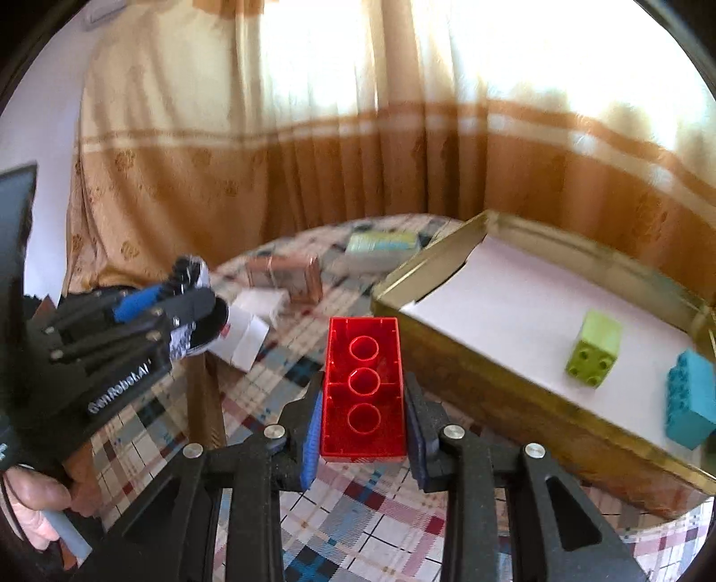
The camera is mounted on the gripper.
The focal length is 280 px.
To move the lime-green brick near x=595, y=353 off the picture by the shortest route, should it be slid right or left?
Answer: Right
Is the pixel column number of the white carton near x=246, y=335 lower than that of the image's centre column?
Answer: Yes
An arrow in the image starts at the lime-green brick near x=595, y=353 and ends at the red building brick near x=363, y=380. Ignoring vertical movement, which way does it point, left or right?
Answer: Left
Does the part of the white carton near x=246, y=335 fall inside the right half of the frame?
Answer: No
